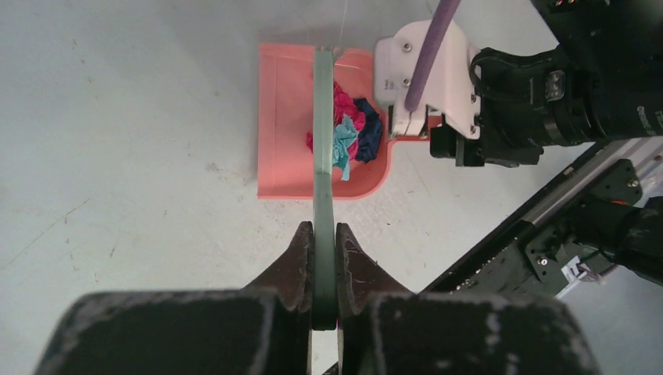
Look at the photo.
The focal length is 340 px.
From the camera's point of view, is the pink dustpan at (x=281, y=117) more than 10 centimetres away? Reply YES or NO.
YES
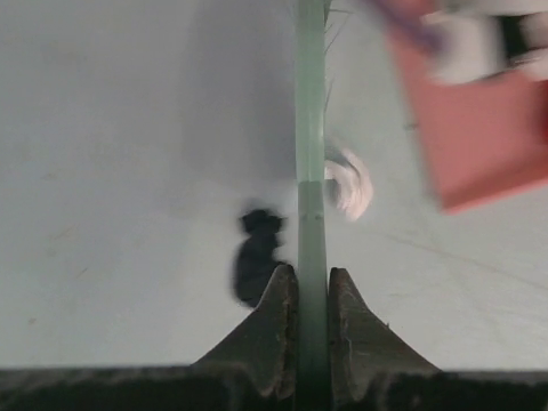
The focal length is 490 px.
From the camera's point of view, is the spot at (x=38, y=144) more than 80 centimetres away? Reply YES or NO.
NO
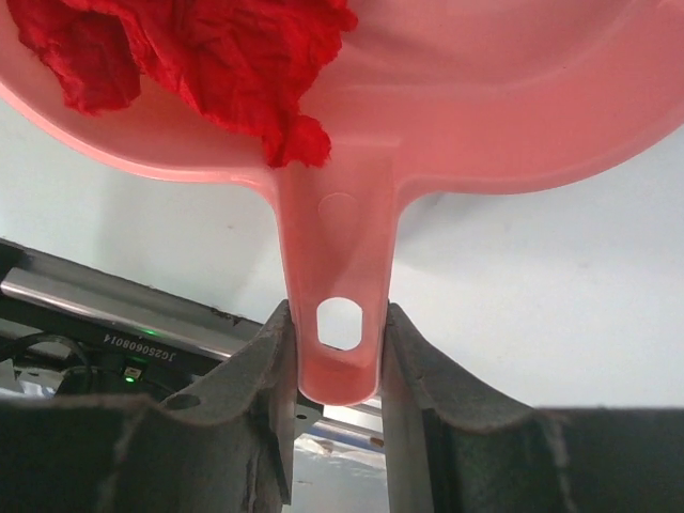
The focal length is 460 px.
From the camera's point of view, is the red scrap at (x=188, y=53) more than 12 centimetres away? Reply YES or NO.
NO
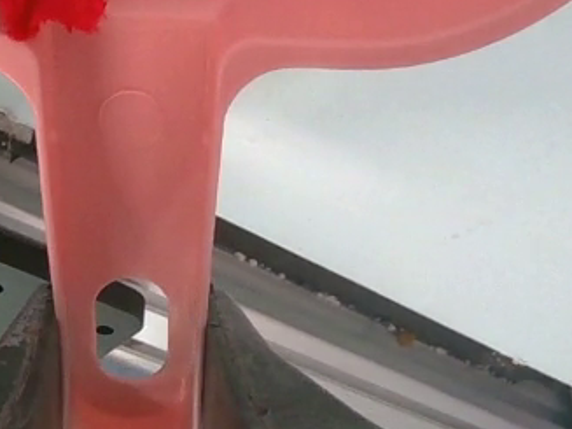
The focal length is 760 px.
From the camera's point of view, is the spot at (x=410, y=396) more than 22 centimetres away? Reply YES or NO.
YES
